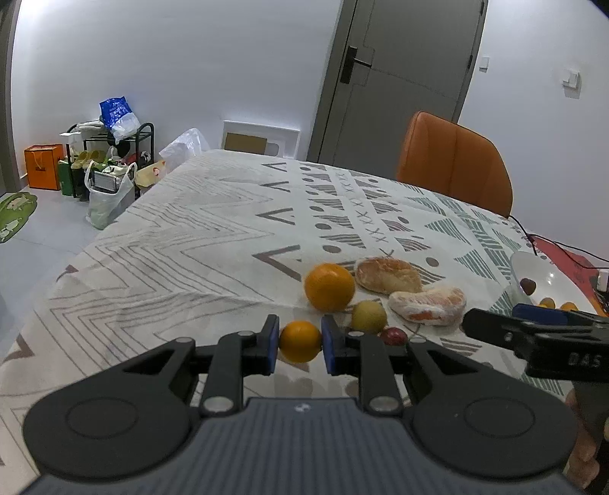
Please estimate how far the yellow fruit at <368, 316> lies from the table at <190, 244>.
About 164 mm.
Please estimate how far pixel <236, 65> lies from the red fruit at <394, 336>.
About 1648 mm.
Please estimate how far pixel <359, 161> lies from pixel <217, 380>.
About 1746 mm.
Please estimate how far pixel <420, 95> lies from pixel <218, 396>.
About 1819 mm.
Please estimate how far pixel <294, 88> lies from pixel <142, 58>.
About 975 mm.
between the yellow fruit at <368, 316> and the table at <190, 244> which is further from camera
I think the table.
